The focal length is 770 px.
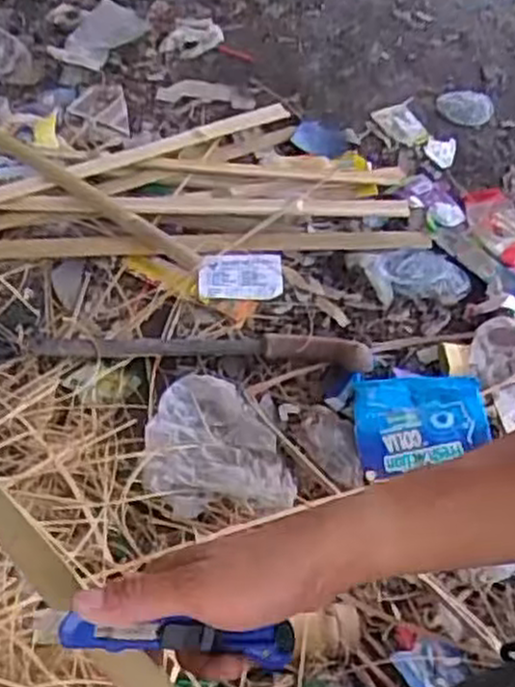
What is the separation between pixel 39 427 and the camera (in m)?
0.81

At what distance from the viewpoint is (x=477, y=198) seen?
3.577ft

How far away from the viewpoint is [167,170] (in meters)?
1.11

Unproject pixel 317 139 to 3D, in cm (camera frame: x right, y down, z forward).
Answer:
(9.0, -30.5, 116.7)

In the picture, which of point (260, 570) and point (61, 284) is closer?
point (260, 570)

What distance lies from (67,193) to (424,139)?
1.761 ft

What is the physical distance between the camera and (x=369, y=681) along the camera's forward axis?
26.55 inches

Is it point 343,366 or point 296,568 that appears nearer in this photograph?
point 296,568

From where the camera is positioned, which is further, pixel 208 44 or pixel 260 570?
pixel 208 44

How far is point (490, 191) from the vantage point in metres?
1.10

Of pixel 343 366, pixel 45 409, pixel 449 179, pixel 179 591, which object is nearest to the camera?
pixel 179 591

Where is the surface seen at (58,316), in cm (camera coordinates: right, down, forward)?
(-24.7, -3.3, 95.3)

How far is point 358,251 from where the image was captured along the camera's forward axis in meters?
1.02

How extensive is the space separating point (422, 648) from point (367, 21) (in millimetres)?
1046

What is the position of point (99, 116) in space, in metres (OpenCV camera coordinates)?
(-0.246, -0.354, 1.211)

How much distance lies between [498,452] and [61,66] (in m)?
1.09

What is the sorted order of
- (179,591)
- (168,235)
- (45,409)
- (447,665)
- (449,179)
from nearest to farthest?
1. (179,591)
2. (447,665)
3. (45,409)
4. (168,235)
5. (449,179)

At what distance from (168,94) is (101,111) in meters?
0.11

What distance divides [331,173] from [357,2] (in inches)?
17.45

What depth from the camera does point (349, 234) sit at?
3.452 feet

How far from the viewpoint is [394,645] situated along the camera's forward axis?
0.71 m

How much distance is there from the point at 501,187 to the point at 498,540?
0.82 meters

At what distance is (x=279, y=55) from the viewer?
1.30m
